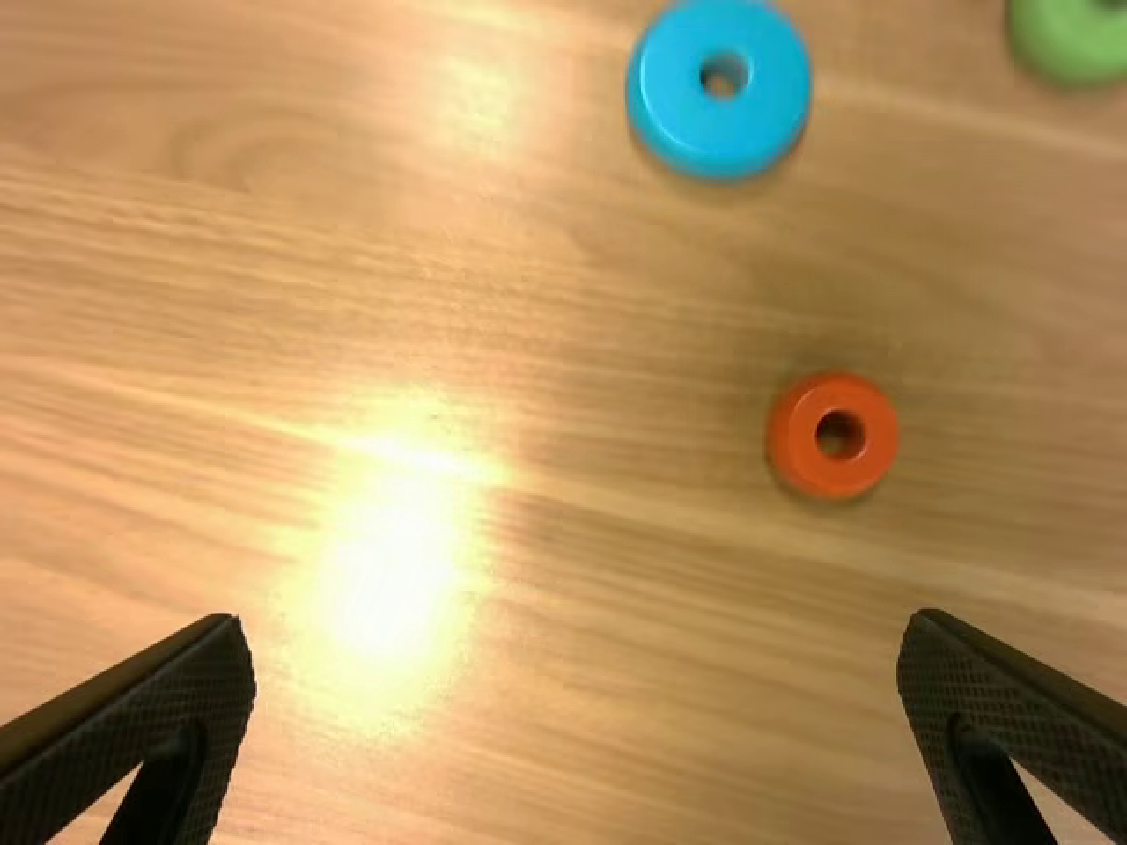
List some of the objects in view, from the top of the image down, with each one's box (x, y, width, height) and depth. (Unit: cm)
1. blue ring: [627, 0, 185, 180]; 23.0 cm
2. red ring: [768, 373, 132, 127]; 23.0 cm

